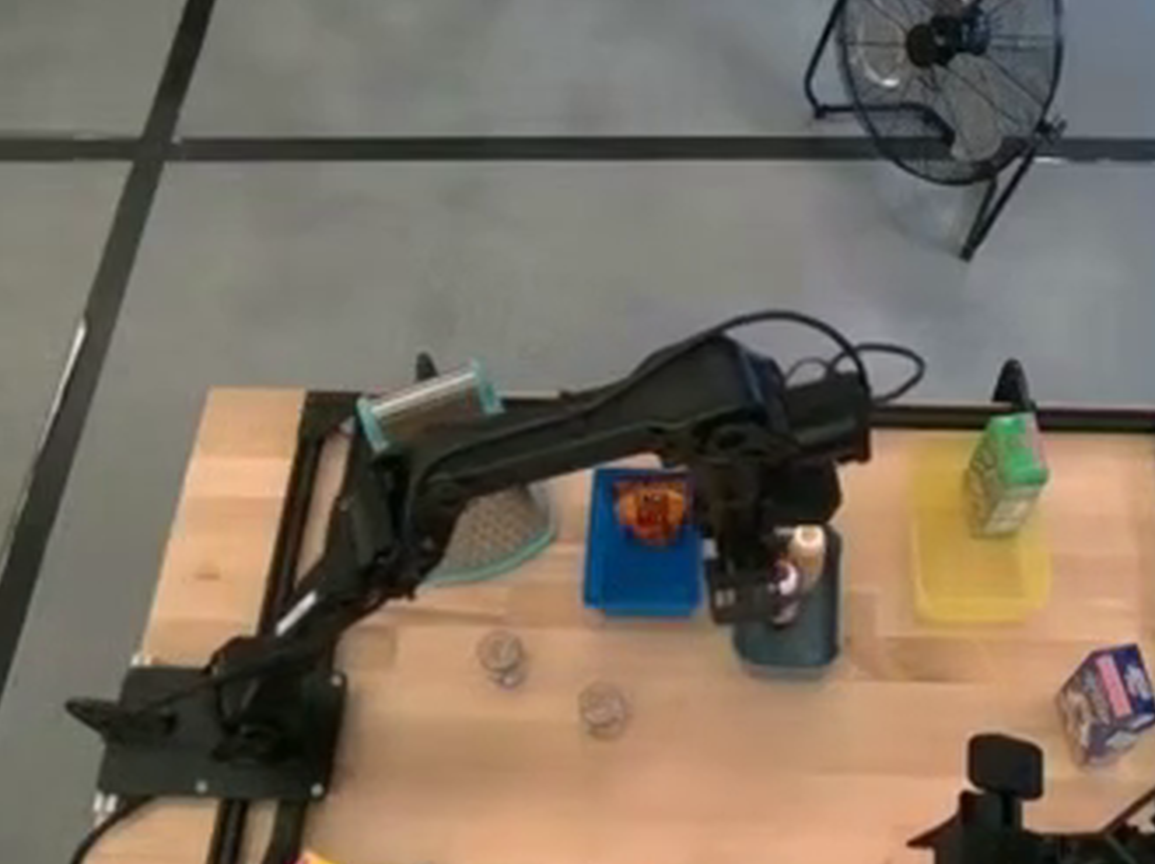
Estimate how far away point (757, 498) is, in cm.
82.6
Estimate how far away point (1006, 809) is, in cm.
76.2
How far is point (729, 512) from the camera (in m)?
0.830
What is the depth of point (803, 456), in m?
0.787
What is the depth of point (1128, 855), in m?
0.634
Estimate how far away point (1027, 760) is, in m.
0.765
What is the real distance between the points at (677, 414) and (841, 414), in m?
0.133
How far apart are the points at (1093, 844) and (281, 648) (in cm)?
60.8
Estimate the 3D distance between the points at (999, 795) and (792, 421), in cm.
29.3
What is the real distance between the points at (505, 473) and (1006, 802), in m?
0.401
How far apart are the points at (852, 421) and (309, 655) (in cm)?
45.9
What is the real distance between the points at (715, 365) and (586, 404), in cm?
8.7
